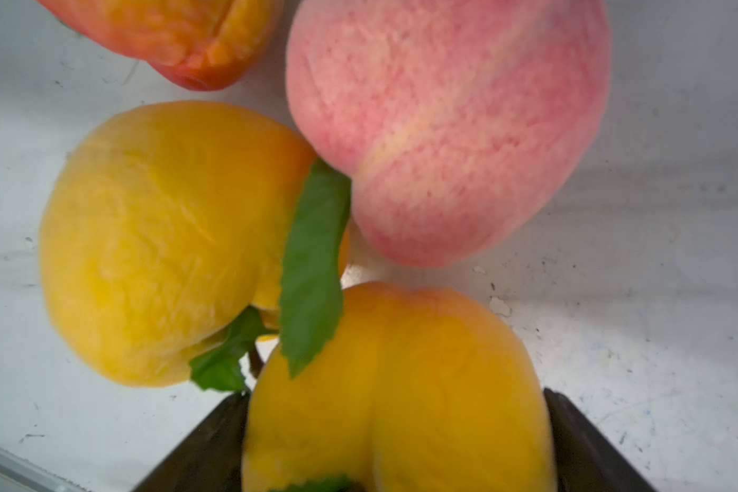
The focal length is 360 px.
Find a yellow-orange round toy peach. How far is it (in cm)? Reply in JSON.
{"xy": [457, 476], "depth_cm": 6.6}
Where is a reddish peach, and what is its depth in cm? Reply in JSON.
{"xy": [450, 44], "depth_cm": 5.9}
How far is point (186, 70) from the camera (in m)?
0.11
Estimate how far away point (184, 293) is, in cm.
8.6
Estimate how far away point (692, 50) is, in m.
0.11
